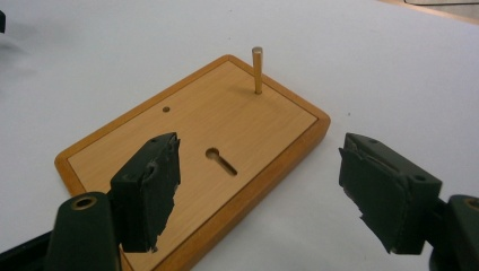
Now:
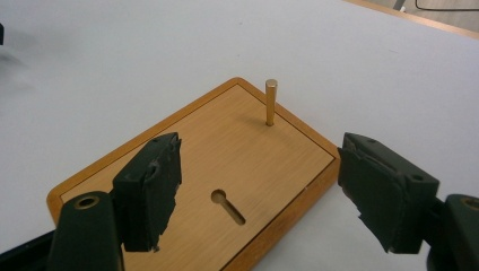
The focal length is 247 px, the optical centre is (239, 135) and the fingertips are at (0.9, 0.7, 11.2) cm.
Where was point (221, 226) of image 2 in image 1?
[215, 178]
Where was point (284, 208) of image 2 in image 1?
[272, 161]
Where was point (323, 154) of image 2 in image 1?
[308, 115]
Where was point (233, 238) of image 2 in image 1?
[226, 187]
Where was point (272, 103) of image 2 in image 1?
[259, 73]
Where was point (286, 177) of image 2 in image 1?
[274, 136]
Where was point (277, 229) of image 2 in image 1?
[266, 178]
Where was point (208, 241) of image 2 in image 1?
[203, 190]
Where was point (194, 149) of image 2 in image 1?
[190, 115]
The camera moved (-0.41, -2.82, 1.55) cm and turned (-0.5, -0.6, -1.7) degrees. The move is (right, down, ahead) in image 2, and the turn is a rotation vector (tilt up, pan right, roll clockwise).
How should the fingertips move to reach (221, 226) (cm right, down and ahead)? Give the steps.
In image 1: (215, 178)
Lens distortion: small
With the camera's turn undone = (215, 178) rotated by (0.5, 0.6, 1.7) degrees = (216, 175)
Disparity in y = 175 - 226 = -51 px
Pixels from centre = 175 - 135 = 40 px
Depth = (focal length * move down - pixels from centre * move ahead) / disparity = (247 * (-2.82) - 40 * 1.55) / (-51) = (-696.54 - 62) / (-51) = -758.54 / (-51) = 14.9 cm
Right of the camera = (x - centre x) * depth / focal length = (221 - 239) * 14.9 / 247 = -1.1 cm
Down from the camera = (y - centre y) * depth / focal length = (226 - 135) * 14.9 / 247 = 5.5 cm
Offset = (right, down, depth) - fingertips = (-1.1, 5.5, 14.9) - (0.9, 0.7, 11.2) = (-2.0, 4.8, 3.7) cm
Between the fingers? no
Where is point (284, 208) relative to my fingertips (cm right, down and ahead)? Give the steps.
In image 1: (272, 161)
Lens distortion: small
With the camera's turn undone = (272, 161) rotated by (0.5, 0.6, 1.7) degrees = (274, 160)
Disparity in y = 160 - 208 = -48 px
Pixels from centre = 160 - 135 = 25 px
Depth = (focal length * move down - pixels from centre * move ahead) / disparity = (247 * (-2.82) - 25 * 1.55) / (-48) = (-696.54 - 38.75) / (-48) = -735.29 / (-48) = 15.3 cm
Right of the camera = (x - centre x) * depth / focal length = (284 - 239) * 15.3 / 247 = 2.8 cm
Down from the camera = (y - centre y) * depth / focal length = (208 - 135) * 15.3 / 247 = 4.5 cm
Offset = (right, down, depth) - fingertips = (2.8, 4.5, 15.3) - (0.9, 0.7, 11.2) = (1.9, 3.8, 4.1) cm
Between the fingers? no
